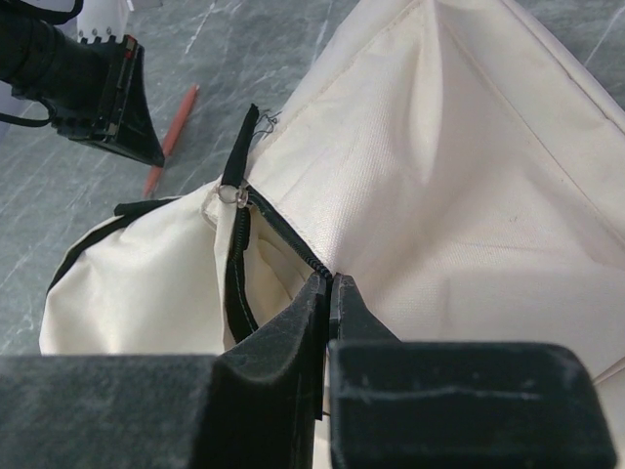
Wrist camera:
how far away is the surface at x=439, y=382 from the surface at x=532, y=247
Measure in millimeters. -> Around 228 millimeters
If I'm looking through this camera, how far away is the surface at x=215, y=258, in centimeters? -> Around 24.4 centimeters
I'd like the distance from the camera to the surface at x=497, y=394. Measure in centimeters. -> Around 3.1 centimeters
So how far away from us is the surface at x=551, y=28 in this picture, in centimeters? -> Around 33.7 centimeters
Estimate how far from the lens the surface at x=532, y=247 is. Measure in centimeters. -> Around 22.9 centimeters
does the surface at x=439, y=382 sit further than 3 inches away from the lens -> No
